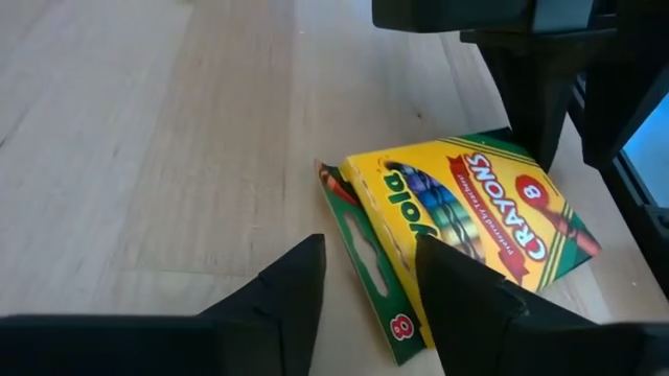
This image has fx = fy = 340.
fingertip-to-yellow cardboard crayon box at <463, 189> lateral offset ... Right by 42 mm.
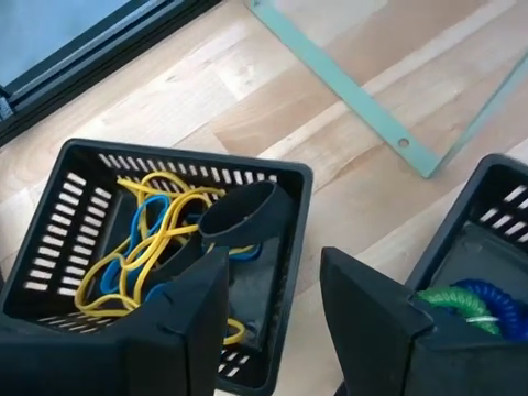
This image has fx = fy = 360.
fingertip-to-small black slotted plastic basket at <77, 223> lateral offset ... Left by 116 mm.
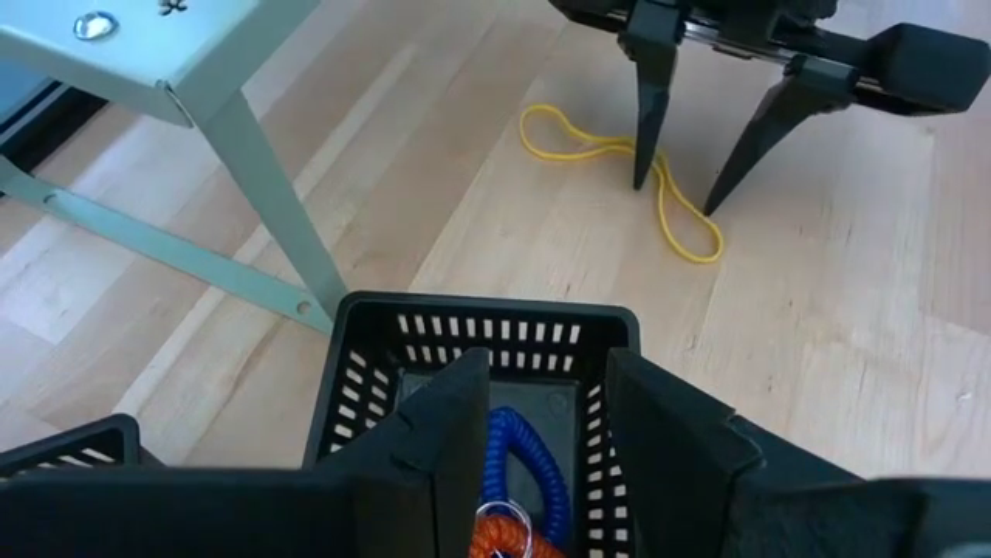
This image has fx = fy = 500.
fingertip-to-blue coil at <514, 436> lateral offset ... Left by 4 mm.
